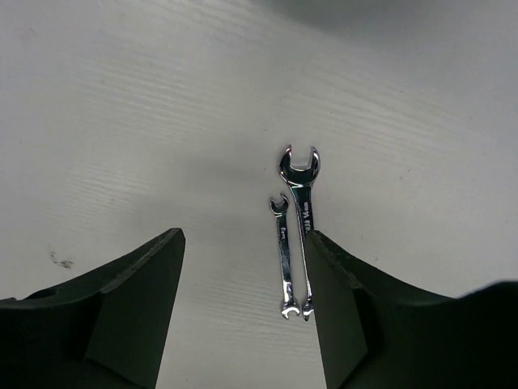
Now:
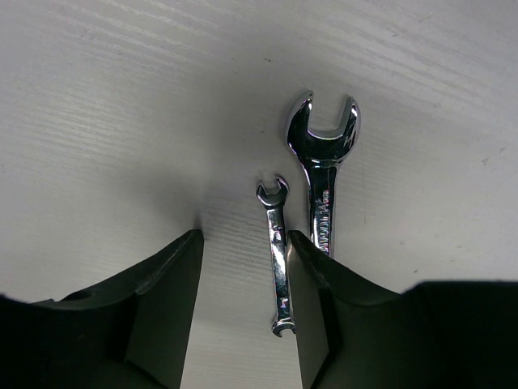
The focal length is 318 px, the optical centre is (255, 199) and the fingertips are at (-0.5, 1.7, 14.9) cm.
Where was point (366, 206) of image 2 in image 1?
[332, 211]
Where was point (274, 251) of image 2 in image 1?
[281, 247]
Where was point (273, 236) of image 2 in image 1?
[280, 235]
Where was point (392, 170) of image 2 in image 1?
[344, 187]
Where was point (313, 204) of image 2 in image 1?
[298, 211]
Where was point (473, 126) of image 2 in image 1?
[387, 158]
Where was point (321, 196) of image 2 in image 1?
[303, 206]
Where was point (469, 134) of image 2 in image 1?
[386, 163]
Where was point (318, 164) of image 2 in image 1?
[298, 185]
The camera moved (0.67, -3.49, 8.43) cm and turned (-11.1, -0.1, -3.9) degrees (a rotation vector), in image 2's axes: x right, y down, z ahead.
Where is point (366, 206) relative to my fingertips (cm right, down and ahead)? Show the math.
Same point in image 1: (332, 211)
Lens distortion: small
Corrected for the turn = (332, 211) rotated by (11.1, 0.1, 3.9) degrees = (334, 154)
Disparity in y = 154 - 206 = -52 px
Pixels from centre = 154 - 199 = -45 px
Depth = (focal length * move down - pixels from centre * move ahead) / disparity = (318 * (-3.49) - (-45) * 8.43) / (-52) = (-1109.82 - (-379.35)) / (-52) = -730.47 / (-52) = 14.0 cm
Right of the camera = (x - centre x) * depth / focal length = (366 - 255) * 14.0 / 318 = 4.9 cm
Down from the camera = (y - centre y) * depth / focal length = (206 - 199) * 14.0 / 318 = 0.3 cm
From the fingertips = (right, down, depth) - fingertips = (4.9, 0.3, 14.0) - (-0.5, 1.7, 14.9) = (5.4, -1.4, -0.9) cm
Between the fingers? no
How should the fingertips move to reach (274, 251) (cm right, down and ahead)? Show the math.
Same point in image 1: (281, 247)
Lens distortion: small
Corrected for the turn = (281, 247) rotated by (11.1, 0.1, 3.9) degrees = (280, 187)
Disparity in y = 187 - 251 = -64 px
Pixels from centre = 187 - 199 = -12 px
Depth = (focal length * move down - pixels from centre * move ahead) / disparity = (318 * (-3.49) - (-12) * 8.43) / (-64) = (-1109.82 - (-101.16)) / (-64) = -1008.66 / (-64) = 15.8 cm
Right of the camera = (x - centre x) * depth / focal length = (274 - 255) * 15.8 / 318 = 0.9 cm
Down from the camera = (y - centre y) * depth / focal length = (251 - 199) * 15.8 / 318 = 2.6 cm
From the fingertips = (right, down, depth) - fingertips = (0.9, 2.6, 15.8) - (-0.5, 1.7, 14.9) = (1.4, 0.9, 0.9) cm
Between the fingers? maybe
